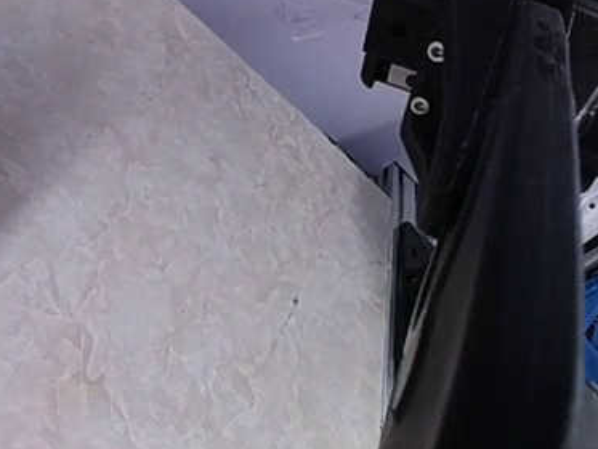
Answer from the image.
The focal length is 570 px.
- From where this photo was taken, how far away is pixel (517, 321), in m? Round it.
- Depth: 0.05 m.
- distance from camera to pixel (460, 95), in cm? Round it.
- The depth is 13 cm.
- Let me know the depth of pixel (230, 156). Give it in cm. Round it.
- Estimated at 45 cm.
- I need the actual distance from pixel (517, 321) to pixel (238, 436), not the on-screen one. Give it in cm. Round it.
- My estimate is 28 cm.
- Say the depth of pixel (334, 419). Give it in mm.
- Roughly 367 mm.
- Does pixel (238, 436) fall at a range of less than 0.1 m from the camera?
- No
